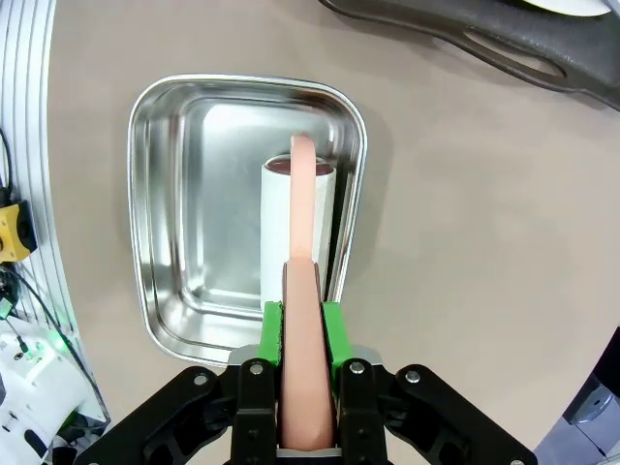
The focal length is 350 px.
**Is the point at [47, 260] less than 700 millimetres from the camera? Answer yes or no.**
yes

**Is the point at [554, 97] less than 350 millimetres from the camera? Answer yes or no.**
yes

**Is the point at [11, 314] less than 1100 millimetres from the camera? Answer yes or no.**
yes

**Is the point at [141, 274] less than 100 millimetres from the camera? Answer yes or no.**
no

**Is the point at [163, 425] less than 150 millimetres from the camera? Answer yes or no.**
yes

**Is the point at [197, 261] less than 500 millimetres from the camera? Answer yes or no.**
yes

